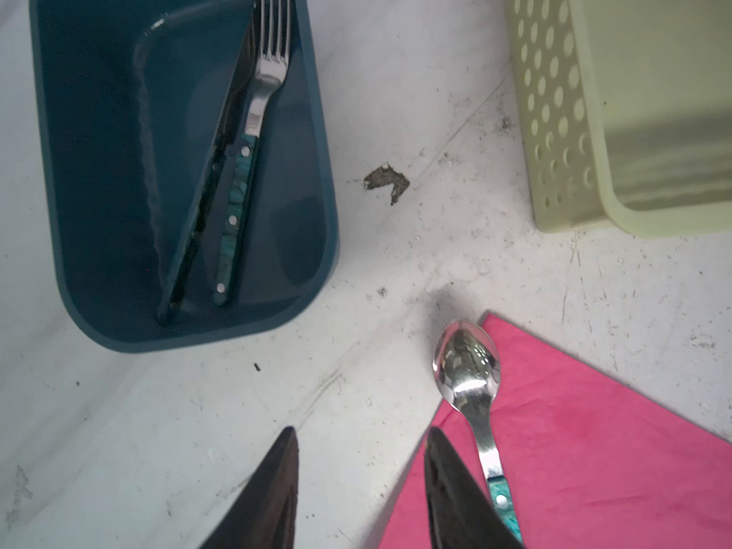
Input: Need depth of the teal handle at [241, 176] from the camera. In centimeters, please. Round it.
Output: The depth is 22 cm.
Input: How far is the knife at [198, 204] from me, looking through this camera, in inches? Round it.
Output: Maybe 8 in.
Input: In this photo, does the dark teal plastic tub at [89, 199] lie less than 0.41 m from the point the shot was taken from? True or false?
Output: true
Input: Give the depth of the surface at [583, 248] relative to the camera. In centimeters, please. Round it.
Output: 20 cm, roughly.
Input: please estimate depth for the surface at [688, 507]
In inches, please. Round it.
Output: Estimated at 7 in.
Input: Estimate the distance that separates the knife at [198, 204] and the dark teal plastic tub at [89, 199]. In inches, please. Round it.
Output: I'd say 3 in.
